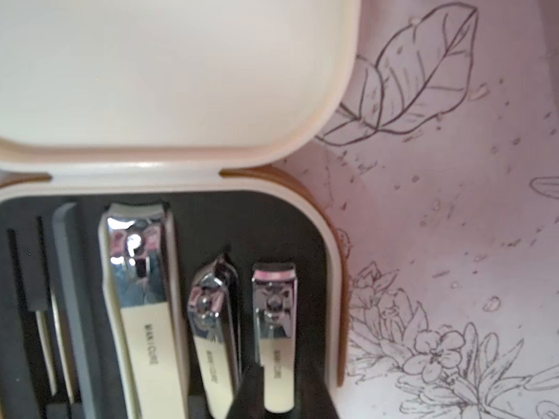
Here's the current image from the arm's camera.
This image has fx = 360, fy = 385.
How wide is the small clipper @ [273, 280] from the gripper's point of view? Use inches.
0.5in
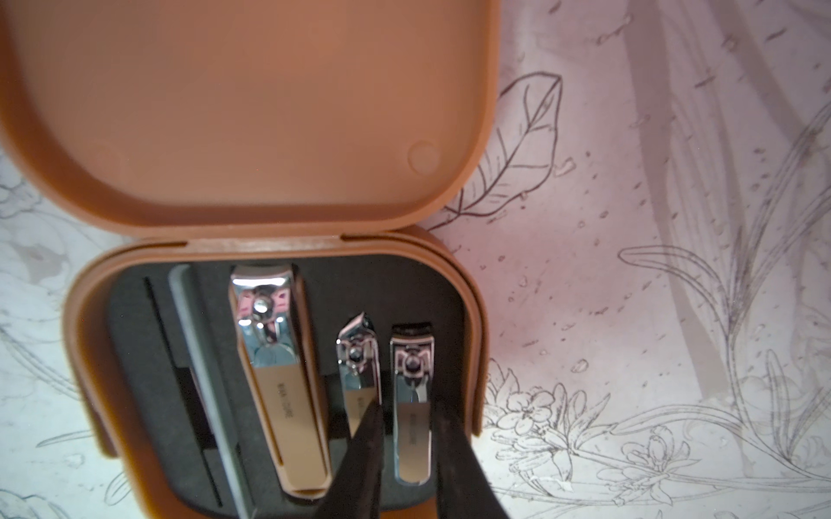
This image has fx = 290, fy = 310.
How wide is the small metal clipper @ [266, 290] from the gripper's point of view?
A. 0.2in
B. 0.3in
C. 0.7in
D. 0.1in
C. 0.7in
